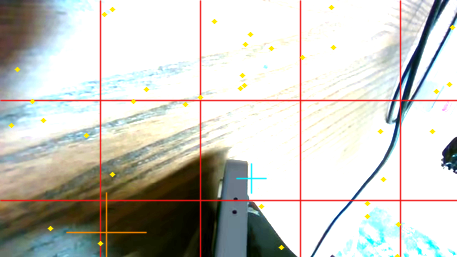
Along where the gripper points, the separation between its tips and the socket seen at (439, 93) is 26.6 cm.
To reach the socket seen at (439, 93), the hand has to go right.
